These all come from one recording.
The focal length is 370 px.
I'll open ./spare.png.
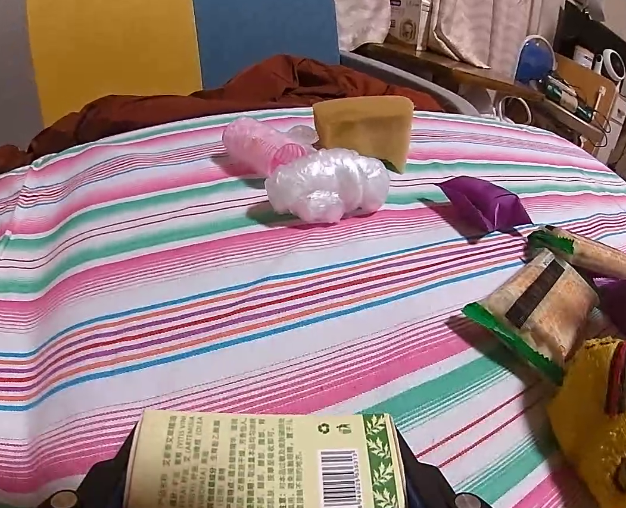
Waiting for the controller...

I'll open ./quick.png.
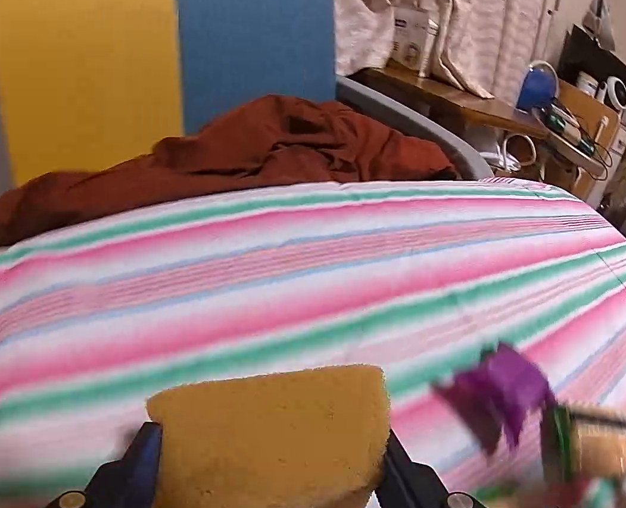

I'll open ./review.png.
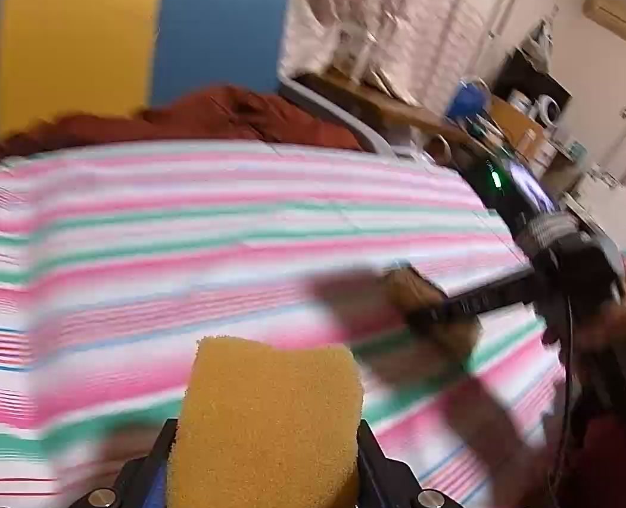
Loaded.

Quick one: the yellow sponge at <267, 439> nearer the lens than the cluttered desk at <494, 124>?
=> Yes.
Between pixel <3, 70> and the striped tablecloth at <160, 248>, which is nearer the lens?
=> The striped tablecloth at <160, 248>.
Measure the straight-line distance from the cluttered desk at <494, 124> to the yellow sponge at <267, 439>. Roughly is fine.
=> 221 cm.
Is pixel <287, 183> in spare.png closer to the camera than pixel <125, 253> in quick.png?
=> Yes.
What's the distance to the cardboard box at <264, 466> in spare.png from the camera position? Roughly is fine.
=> 8 cm.
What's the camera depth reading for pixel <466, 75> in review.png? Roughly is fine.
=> 174 cm.
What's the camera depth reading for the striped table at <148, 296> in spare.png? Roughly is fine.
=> 16 cm.
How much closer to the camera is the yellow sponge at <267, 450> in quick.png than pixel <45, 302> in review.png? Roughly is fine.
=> 11 cm.
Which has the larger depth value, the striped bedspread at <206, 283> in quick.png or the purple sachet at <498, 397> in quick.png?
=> The striped bedspread.
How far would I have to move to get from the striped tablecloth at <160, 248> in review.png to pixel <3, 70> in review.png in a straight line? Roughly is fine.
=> 76 cm.
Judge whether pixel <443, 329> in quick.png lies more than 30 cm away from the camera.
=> No.
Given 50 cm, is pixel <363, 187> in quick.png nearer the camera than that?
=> Yes.
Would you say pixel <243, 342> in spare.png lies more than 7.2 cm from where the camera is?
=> Yes.
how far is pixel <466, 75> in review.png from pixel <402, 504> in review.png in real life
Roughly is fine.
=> 217 cm.
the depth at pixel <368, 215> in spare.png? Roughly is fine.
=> 23 cm.
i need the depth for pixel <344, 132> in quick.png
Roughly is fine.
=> 56 cm.
